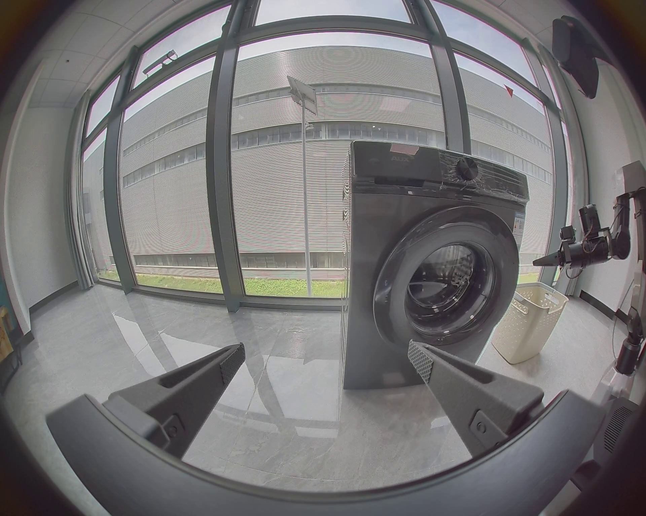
> Give the 3D distance separating pixel (219,217) and pixel (414,154). Roughly is fine.
Roughly 102 centimetres.
> Please determine whether pixel (262,247) is closer to the camera than pixel (471,206).
No
> Give me the depth of pixel (171,171). Roughly is fine.
98 centimetres from the camera.
> Estimate the real-world distance between pixel (466,164) and pixel (171,171). Roughly is fine.
Best guess: 170 centimetres.
> Give me the range from the camera to pixel (189,268). Roughly is fine.
Estimated at 121 centimetres.
> I'm wondering how far pixel (471,206) is from pixel (189,268). Roughly is fine.
Approximately 170 centimetres.
> So how far away from us is pixel (466,164) in this picture? Roughly is fine.
32 centimetres, roughly.
